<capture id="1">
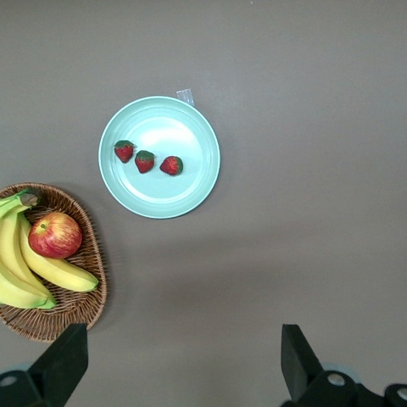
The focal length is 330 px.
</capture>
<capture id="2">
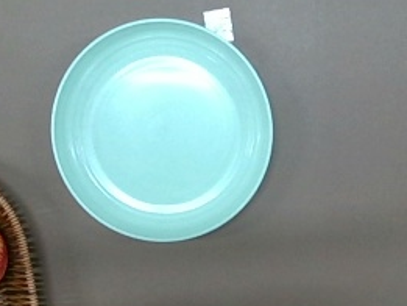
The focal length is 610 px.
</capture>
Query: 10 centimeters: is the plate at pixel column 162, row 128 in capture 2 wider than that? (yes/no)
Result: Yes.
